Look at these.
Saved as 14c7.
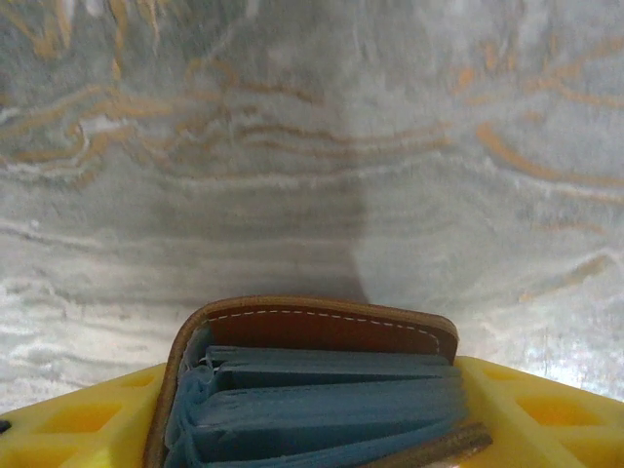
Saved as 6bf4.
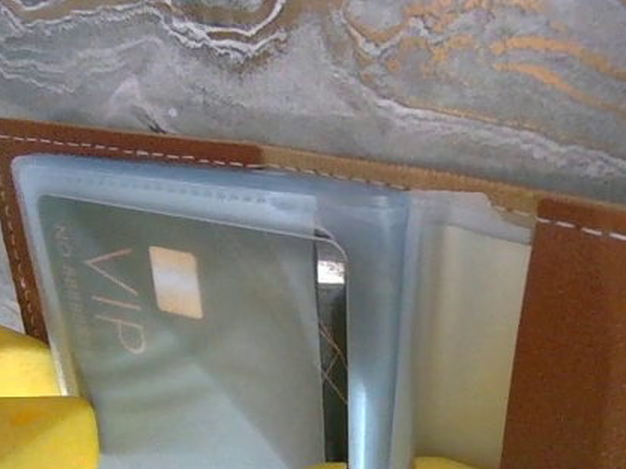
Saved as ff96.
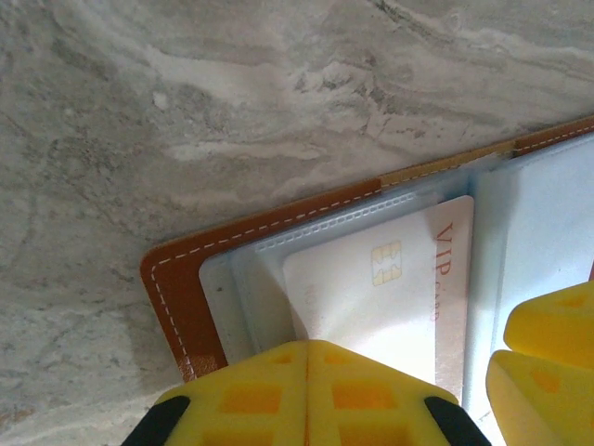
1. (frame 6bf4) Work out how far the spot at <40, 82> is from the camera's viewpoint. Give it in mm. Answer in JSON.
{"result_mm": 115}
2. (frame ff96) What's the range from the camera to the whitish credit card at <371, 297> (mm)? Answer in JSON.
{"result_mm": 94}
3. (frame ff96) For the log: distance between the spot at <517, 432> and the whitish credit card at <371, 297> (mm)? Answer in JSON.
{"result_mm": 42}
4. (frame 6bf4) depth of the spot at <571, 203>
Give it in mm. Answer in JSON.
{"result_mm": 66}
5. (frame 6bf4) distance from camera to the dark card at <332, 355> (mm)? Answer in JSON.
{"result_mm": 84}
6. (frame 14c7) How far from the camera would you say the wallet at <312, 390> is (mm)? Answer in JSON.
{"result_mm": 75}
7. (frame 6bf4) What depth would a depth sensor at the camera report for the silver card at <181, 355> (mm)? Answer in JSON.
{"result_mm": 98}
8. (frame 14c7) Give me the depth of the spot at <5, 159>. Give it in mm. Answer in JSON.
{"result_mm": 81}
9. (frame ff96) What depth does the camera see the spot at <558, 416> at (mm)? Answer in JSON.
{"result_mm": 68}
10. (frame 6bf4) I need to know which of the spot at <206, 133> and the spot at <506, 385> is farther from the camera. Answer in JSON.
{"result": "spot at <206, 133>"}
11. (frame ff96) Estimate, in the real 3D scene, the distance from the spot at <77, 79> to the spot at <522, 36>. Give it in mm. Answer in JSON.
{"result_mm": 102}
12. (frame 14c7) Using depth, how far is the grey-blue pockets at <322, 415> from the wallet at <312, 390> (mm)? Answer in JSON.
{"result_mm": 6}
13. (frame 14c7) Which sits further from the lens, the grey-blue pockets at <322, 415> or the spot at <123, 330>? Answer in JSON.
{"result": "spot at <123, 330>"}
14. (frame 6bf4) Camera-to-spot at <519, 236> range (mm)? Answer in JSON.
{"result_mm": 70}
